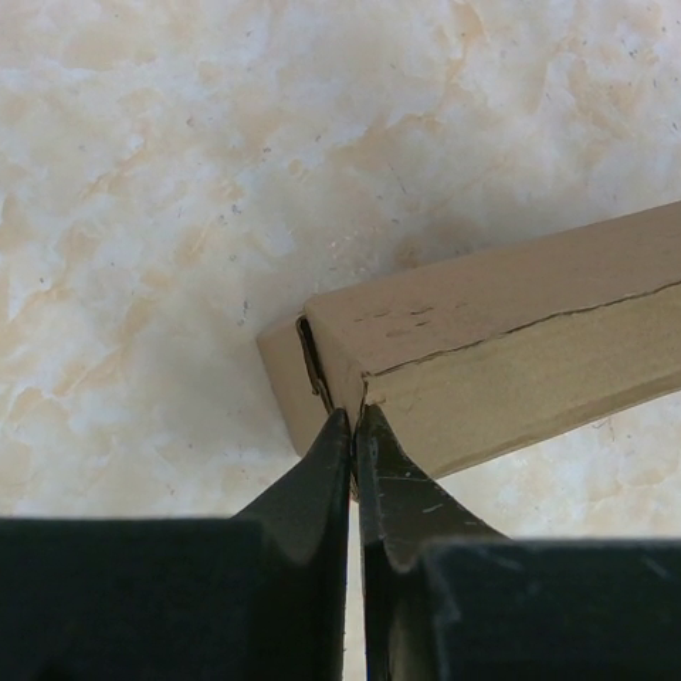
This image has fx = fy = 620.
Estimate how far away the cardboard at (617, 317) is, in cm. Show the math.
Physical size ≈ 5.4 cm
Edge pixels: (593, 224), (640, 401)
Apparent size = √((640 - 593)² + (401 - 224)²) = 183 px
Distance = focal length × physical size / apparent size = 620 × 5.4 / 183 = 18.3 cm
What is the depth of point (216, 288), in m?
0.24
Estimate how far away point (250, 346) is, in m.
0.24
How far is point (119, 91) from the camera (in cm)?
23.7
